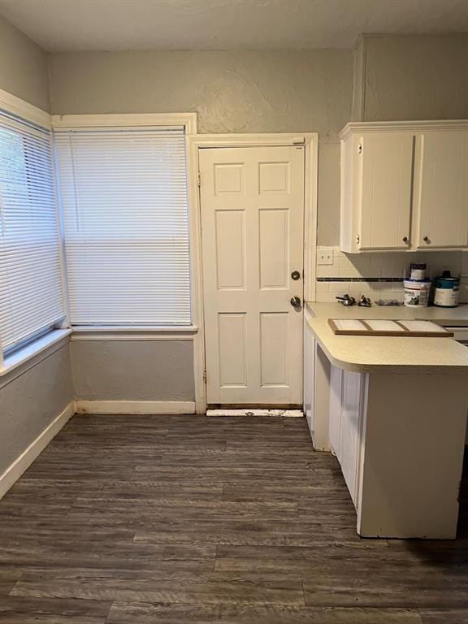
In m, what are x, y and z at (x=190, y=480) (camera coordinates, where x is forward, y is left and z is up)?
(2.60, 0.25, -0.98)

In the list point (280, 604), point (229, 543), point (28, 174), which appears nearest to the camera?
point (280, 604)

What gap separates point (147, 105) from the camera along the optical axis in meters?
3.11

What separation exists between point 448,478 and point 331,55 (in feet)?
8.91

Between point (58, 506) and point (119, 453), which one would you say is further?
point (119, 453)

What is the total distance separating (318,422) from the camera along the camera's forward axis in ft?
9.36

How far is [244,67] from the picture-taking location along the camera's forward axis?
10.0 feet

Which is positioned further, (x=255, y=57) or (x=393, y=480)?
(x=255, y=57)

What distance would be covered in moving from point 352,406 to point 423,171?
1.60m

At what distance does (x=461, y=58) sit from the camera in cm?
288

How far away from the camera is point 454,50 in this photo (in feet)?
9.43

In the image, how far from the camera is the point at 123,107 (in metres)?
3.12

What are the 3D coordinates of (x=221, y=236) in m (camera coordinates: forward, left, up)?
(3.27, 0.09, 0.56)

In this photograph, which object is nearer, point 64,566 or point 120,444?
point 64,566

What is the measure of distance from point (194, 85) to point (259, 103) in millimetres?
468

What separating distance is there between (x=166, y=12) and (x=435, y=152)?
1.80 m

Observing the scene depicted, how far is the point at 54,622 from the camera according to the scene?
167cm

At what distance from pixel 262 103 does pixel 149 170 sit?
0.92m

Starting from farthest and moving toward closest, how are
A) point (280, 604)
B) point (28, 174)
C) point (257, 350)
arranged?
point (257, 350) > point (28, 174) > point (280, 604)

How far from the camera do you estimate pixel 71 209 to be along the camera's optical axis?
128 inches

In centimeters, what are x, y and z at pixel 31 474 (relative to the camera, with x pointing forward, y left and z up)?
(268, 122, -98)

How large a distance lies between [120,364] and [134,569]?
1.75 metres

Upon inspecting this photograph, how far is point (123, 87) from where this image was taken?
310 centimetres
